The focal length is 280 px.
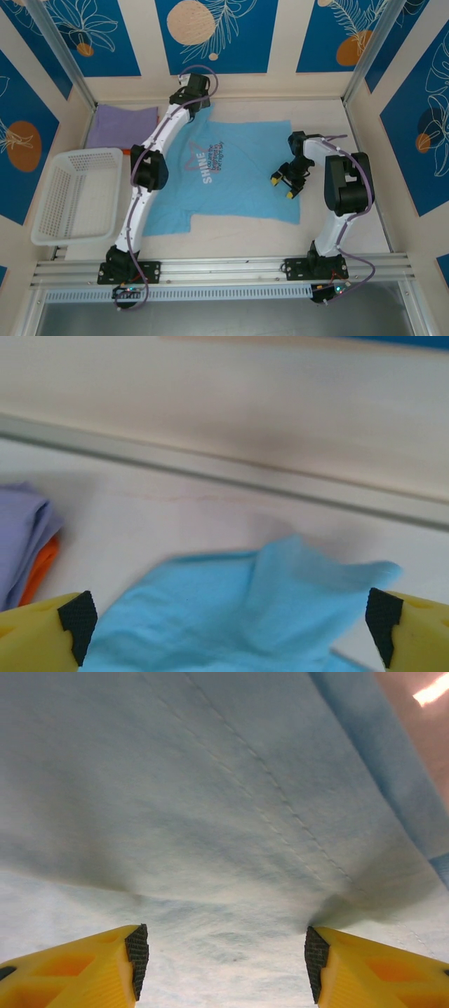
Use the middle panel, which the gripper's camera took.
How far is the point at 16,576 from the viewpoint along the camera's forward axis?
0.191m

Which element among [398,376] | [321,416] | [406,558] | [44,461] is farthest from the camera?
[44,461]

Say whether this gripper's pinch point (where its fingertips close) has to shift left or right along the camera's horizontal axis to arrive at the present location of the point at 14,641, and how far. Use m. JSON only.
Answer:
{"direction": "left", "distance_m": 0.050}

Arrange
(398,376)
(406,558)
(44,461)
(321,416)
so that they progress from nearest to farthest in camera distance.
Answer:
(398,376), (321,416), (406,558), (44,461)

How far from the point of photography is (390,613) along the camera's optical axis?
81mm

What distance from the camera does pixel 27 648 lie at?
0.216ft

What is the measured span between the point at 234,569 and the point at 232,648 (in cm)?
5.7

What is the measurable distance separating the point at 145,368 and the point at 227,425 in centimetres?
7.5

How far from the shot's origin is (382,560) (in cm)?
22.5

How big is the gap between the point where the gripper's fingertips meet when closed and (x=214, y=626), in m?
0.127

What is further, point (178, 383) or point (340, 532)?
point (340, 532)

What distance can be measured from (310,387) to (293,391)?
0.012 m

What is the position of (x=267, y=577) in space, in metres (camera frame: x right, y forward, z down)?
(0.034, 0.221, 0.060)

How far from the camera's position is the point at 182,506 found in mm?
249

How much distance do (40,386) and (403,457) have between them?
31.4 centimetres

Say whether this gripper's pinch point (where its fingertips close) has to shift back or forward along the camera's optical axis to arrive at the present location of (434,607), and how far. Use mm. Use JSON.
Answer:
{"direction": "back", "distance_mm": 19}

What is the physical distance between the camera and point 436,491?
236 millimetres

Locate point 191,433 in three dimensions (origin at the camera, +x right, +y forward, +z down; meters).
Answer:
(-0.031, 0.250, -0.064)

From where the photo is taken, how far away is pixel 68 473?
266 millimetres

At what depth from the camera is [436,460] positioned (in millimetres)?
207

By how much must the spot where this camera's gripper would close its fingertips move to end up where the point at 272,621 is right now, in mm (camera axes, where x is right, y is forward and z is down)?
(34, 113, 54)

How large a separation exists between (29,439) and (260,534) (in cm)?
25.9

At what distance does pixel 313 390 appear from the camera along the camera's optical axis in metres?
0.180

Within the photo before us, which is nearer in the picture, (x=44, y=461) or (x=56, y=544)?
(x=56, y=544)

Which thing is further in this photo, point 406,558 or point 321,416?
point 406,558

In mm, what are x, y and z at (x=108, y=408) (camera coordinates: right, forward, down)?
(-105, 247, -87)
